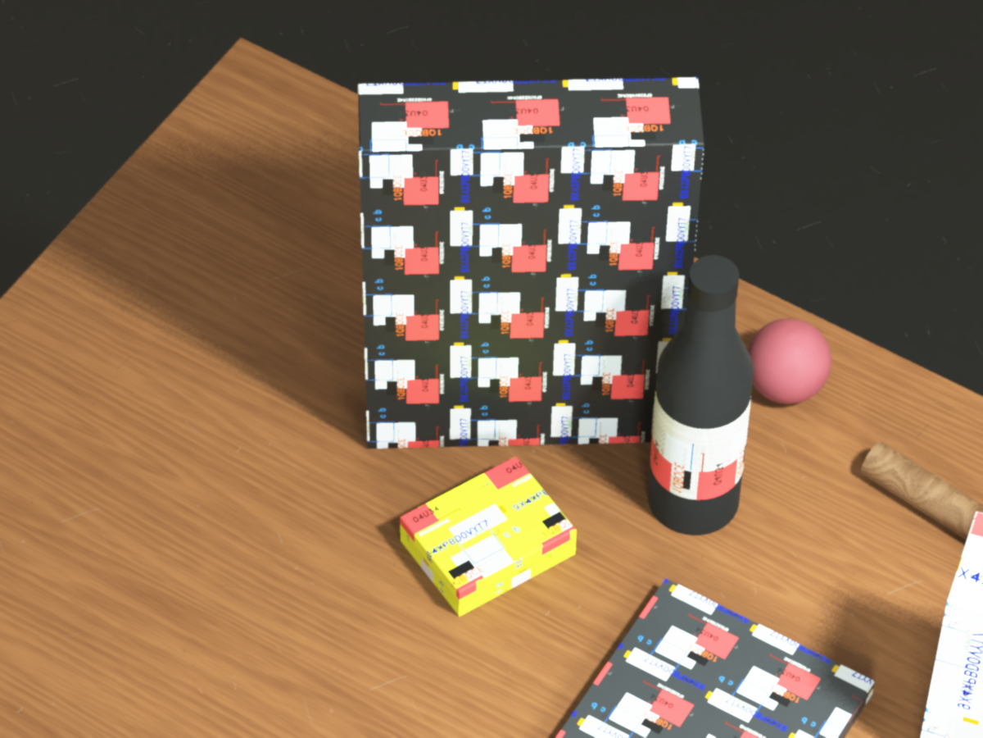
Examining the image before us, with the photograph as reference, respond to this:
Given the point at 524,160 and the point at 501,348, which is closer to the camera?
the point at 524,160

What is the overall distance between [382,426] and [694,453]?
220 mm

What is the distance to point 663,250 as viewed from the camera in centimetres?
222.6

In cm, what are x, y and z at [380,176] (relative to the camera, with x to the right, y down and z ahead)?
(-6.7, -11.5, 216.1)

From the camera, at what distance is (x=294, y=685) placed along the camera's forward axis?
226.5 centimetres

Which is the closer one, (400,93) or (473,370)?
(400,93)

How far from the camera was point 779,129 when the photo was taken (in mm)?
3452

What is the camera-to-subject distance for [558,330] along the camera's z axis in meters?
2.286

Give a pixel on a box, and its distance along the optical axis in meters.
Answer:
(487, 535), 2.302 meters

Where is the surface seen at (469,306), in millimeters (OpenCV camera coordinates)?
(-14, -39, 2263)

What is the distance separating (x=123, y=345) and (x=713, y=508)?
0.420 metres

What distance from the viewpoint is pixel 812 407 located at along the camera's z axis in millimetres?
2403

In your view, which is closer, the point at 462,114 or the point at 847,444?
the point at 462,114

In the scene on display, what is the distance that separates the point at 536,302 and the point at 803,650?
27.6 cm

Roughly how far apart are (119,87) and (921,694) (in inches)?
56.88

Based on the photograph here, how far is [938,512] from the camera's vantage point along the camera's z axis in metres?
2.330

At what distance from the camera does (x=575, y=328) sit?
2.284 m

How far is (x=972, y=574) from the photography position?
210.3cm
